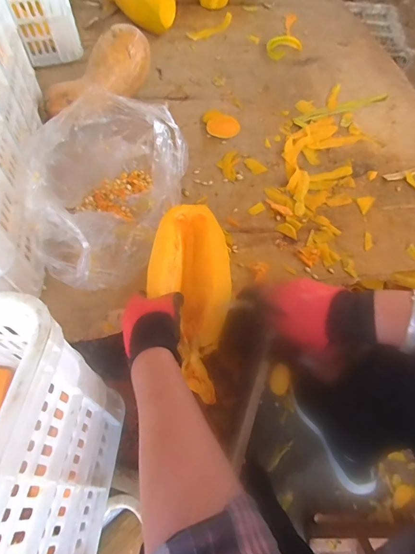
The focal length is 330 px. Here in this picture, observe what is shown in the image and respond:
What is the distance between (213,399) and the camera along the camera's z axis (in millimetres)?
521

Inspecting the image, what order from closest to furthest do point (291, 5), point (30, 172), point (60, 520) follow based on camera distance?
point (60, 520)
point (30, 172)
point (291, 5)

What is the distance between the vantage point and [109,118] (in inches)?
22.38

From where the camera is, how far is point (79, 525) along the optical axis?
15.71 inches

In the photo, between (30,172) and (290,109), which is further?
(290,109)

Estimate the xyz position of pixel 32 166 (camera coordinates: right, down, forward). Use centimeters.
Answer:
(-23.1, -14.6, 43.6)

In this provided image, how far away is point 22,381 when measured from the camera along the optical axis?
254mm

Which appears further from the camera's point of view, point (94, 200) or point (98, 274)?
point (94, 200)

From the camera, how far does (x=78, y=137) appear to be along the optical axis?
0.559 m

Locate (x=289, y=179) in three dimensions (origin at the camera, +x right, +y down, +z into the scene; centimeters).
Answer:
(16.8, -19.9, 67.2)

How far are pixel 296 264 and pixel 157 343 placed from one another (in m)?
0.308

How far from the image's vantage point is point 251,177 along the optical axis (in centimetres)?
66.9

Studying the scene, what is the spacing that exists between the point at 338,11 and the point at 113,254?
1136mm

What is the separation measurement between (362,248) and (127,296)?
0.426 meters

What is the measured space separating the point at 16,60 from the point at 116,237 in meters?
0.341

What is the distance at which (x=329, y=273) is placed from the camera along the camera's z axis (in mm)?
574

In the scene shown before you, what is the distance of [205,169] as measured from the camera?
0.673 m

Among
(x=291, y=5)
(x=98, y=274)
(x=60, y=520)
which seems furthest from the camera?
(x=291, y=5)

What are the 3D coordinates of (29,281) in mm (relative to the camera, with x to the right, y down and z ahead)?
(-275, 7, 514)

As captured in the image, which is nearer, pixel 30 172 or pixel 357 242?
pixel 30 172

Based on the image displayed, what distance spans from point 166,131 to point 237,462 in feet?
1.699

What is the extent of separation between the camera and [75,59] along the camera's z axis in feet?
2.764

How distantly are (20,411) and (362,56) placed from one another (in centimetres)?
111.7
